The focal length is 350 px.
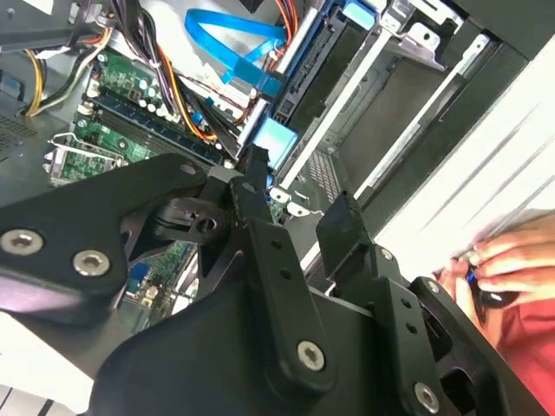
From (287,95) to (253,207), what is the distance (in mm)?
115

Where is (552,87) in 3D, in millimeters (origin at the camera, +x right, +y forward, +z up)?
(279, 342, 119)

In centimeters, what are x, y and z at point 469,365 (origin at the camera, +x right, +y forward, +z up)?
(5.4, 9.5, -4.5)

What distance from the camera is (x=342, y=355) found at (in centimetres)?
7.6

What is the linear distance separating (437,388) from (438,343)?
3.8 cm

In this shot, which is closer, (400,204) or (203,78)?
(400,204)

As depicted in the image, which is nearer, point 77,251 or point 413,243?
point 77,251

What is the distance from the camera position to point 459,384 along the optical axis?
96 mm

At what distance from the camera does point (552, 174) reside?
0.388 m

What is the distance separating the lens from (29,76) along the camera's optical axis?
34.0cm

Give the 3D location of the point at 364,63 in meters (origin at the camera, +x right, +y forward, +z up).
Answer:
(0.049, 0.190, 0.079)

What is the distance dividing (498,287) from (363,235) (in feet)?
1.142

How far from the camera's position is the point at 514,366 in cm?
62.9

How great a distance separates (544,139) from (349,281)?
0.377 m

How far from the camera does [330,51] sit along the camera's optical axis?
189 mm

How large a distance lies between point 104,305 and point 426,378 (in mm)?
68

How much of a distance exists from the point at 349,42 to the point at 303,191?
102 mm

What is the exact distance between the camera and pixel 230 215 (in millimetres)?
109

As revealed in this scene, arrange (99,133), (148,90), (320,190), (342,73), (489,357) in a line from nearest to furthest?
(489,357) → (342,73) → (320,190) → (148,90) → (99,133)

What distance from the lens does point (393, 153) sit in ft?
0.656

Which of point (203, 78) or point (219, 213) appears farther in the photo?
point (203, 78)

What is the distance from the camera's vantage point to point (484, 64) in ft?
0.561

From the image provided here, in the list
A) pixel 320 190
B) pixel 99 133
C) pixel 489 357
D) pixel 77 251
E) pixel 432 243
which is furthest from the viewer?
pixel 432 243
